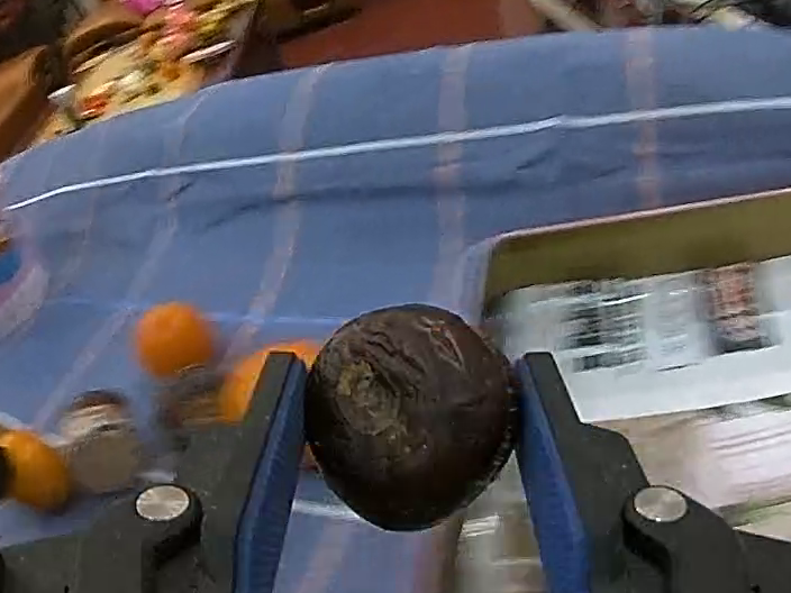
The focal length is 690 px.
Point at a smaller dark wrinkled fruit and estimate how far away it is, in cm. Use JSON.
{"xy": [410, 406], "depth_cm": 10.5}
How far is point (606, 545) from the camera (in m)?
0.072
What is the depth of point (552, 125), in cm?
29.6
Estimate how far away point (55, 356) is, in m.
0.338
